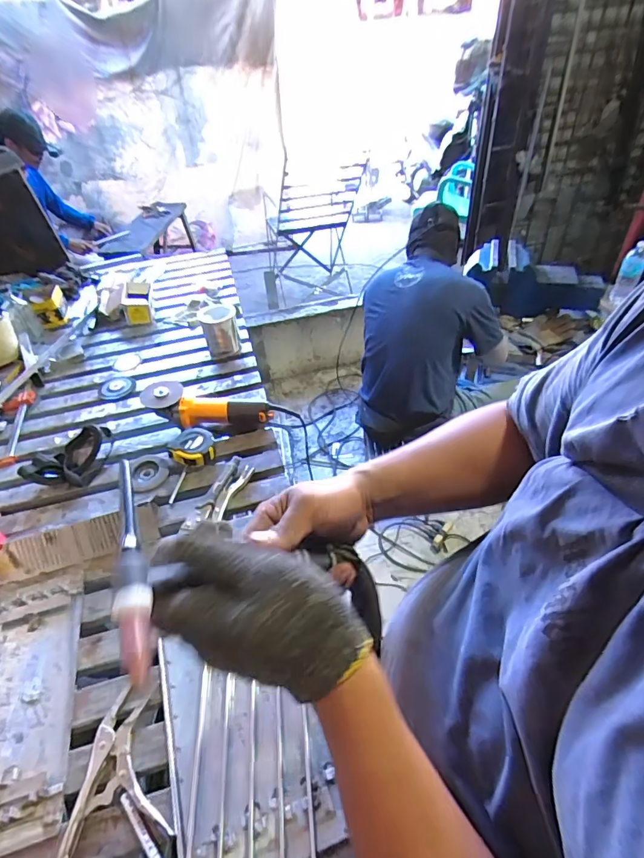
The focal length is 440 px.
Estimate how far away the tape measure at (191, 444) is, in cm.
95.5
